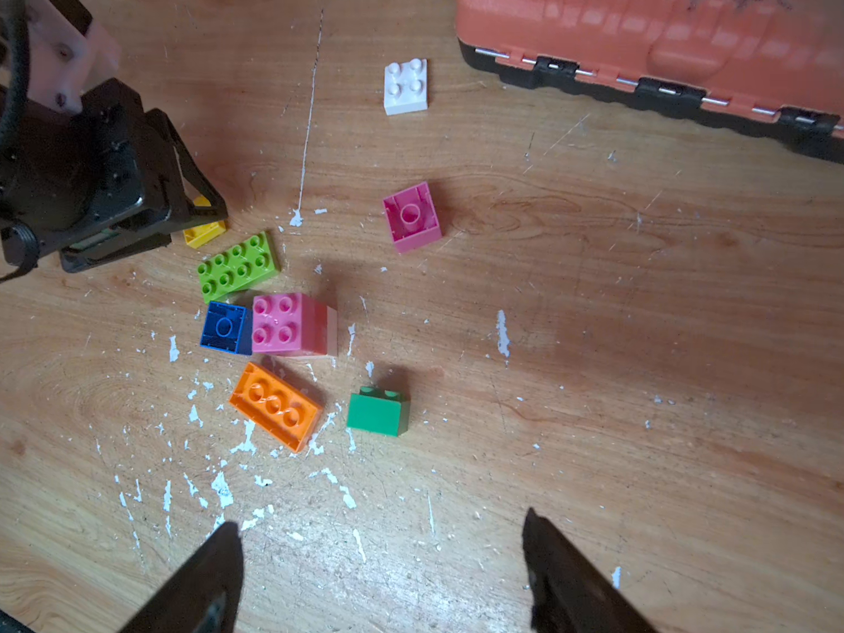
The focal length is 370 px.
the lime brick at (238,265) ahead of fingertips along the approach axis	0.215 meters
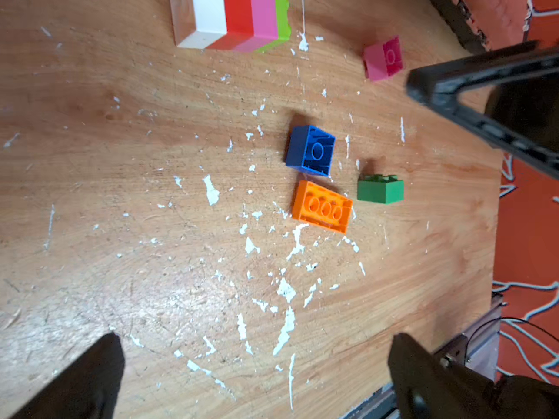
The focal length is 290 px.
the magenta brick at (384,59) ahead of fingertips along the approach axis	0.227 meters
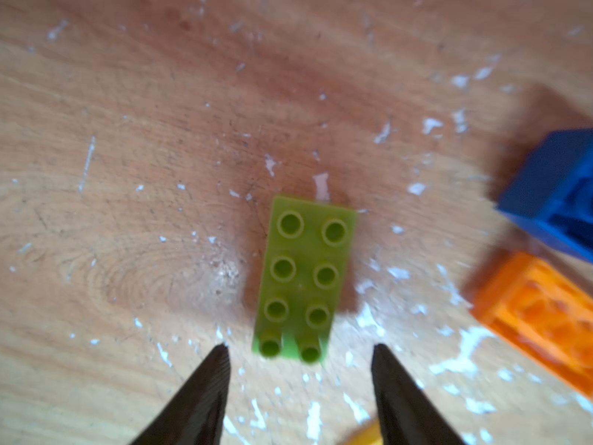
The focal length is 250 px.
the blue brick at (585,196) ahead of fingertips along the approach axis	0.011 meters
